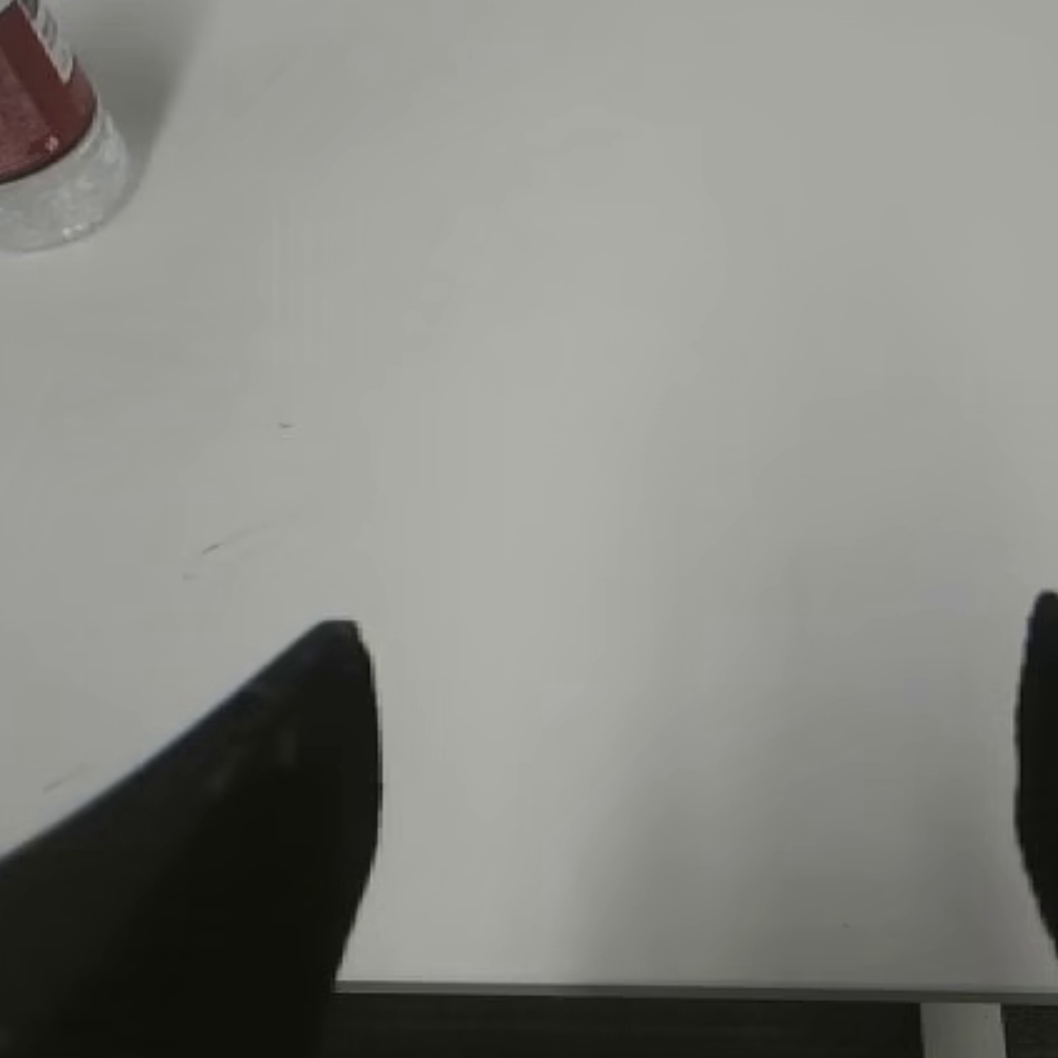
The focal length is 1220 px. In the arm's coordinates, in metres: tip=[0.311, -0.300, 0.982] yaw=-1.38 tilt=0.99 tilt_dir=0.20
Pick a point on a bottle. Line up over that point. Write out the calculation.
Bottle: pixel (11, 138)
Spot straight below the gripper: (697, 999)
Gap right in the image ≈ -0.214 m
Gap up in the image ≈ 0.251 m
Image right, in the arm's axes = (cos(yaw), sin(yaw)) = (cos(-1.38), sin(-1.38)) = (0.190, -0.982)
Image up, in the arm's axes = (-sin(yaw), cos(yaw)) = (0.982, 0.190)
Move = gap right * image right + gap up * image up = -0.214 * (0.190, -0.982) + 0.251 * (0.982, 0.190) = (0.206, 0.258) m
New position = tip + move = (0.311, -0.300) + (0.206, 0.258) = (0.517, -0.042) m
Distance to move = sqrt(0.206^2 + 0.258^2) = 0.330 m
Lined up already (within 0.02 m)? 0.330 >= 0.02, so no
